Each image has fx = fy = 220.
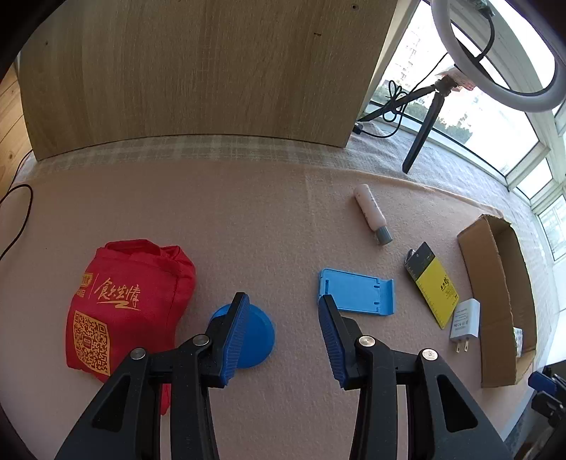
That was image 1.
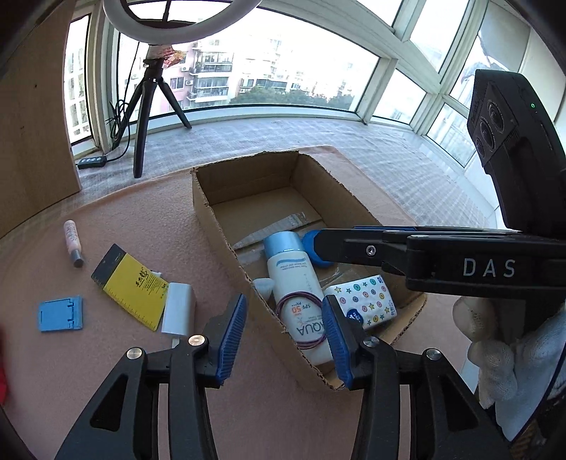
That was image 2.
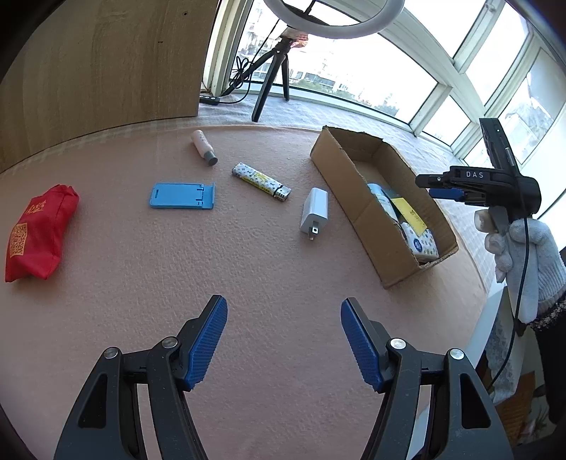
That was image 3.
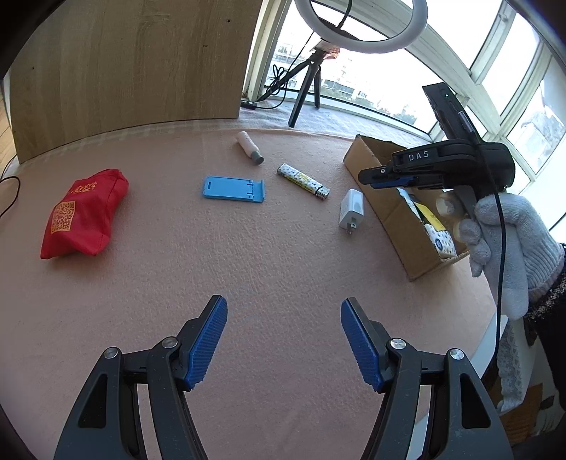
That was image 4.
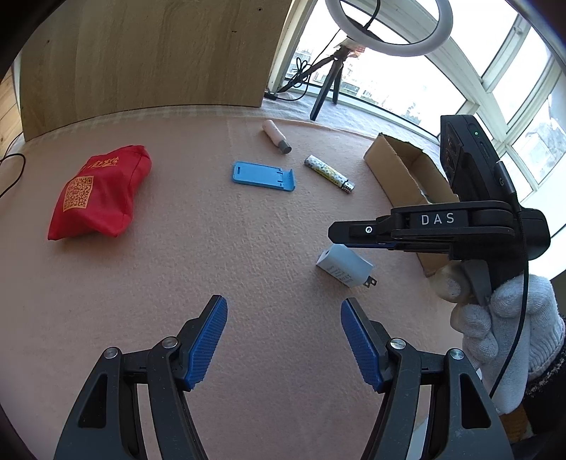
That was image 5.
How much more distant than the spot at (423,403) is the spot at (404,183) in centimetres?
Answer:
12.6 centimetres
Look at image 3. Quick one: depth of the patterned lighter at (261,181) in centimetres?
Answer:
27.4 centimetres
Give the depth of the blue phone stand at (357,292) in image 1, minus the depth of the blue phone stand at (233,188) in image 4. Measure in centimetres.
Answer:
-8.2 centimetres
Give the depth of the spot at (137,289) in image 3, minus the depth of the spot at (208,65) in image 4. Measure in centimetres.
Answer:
-11.0 centimetres
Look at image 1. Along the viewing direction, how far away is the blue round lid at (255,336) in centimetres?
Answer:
14.6 centimetres
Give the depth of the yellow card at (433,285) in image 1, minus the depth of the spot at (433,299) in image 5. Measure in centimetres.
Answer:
-5.6 centimetres
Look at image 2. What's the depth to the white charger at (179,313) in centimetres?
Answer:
15.8 centimetres
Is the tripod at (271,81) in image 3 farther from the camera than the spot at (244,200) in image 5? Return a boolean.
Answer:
true
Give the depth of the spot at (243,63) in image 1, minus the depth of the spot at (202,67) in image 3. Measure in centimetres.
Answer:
-8.6 centimetres
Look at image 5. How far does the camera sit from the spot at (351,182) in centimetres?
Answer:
30.9 centimetres
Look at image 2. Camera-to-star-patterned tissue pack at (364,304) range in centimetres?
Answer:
20.4 centimetres
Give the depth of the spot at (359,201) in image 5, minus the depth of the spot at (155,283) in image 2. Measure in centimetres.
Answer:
12.0 centimetres
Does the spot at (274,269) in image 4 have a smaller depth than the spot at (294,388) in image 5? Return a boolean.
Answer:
false
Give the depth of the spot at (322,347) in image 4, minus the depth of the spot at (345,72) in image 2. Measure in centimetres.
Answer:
-38.4 centimetres
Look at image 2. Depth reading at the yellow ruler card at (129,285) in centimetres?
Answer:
17.8 centimetres
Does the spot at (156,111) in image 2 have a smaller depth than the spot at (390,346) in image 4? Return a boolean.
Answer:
false
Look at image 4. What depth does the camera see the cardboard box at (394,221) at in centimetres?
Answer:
29.2 centimetres
